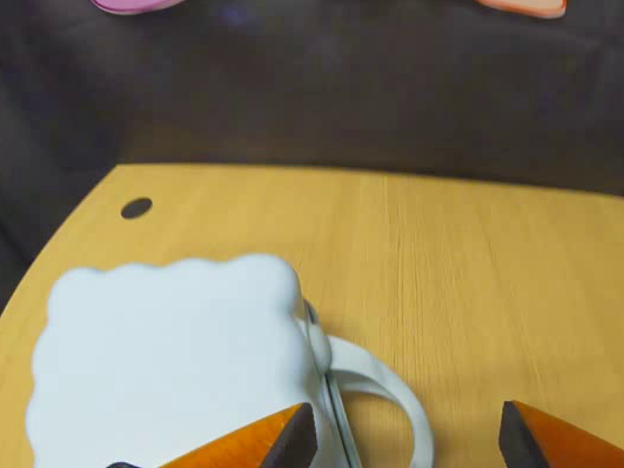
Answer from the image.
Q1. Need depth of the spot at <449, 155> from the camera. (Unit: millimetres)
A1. 559

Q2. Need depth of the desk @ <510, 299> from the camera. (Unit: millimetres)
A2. 387

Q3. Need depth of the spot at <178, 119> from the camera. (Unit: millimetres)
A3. 591

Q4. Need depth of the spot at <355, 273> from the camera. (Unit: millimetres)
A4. 443

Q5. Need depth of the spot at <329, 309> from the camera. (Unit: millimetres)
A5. 401

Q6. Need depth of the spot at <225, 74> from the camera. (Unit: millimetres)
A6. 510

